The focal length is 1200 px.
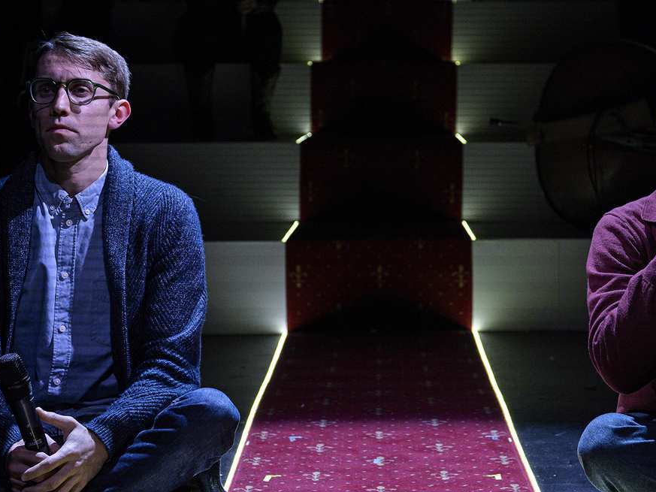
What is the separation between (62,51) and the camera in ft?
7.38

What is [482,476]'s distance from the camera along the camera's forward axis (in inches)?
105

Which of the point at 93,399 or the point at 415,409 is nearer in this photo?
the point at 93,399

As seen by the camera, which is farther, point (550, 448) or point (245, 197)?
point (245, 197)

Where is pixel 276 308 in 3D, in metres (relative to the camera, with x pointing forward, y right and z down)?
(4.23, -0.18, 0.22)

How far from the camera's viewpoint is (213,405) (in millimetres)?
2155

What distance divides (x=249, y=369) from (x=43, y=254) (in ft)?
4.96

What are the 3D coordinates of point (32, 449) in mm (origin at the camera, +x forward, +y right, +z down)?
(2003, -484, 334)

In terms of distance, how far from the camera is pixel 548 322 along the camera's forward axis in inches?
166

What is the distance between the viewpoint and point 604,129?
13.5 ft

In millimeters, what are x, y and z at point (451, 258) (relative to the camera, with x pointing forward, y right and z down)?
(4218, 437, 43)

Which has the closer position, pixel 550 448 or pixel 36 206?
pixel 36 206

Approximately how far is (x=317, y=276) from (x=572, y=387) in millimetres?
1128

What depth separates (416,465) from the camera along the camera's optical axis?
2.76m

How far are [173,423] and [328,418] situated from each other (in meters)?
1.06

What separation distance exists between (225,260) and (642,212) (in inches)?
90.9

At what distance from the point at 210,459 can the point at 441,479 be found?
0.66 m

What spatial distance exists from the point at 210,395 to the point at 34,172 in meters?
0.55

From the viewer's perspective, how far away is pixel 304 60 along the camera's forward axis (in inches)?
212

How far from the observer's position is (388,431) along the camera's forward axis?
3028 millimetres

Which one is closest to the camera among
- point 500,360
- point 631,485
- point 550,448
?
point 631,485

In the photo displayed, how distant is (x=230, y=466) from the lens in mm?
2787

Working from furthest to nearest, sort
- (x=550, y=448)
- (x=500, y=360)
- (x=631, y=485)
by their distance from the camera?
(x=500, y=360)
(x=550, y=448)
(x=631, y=485)
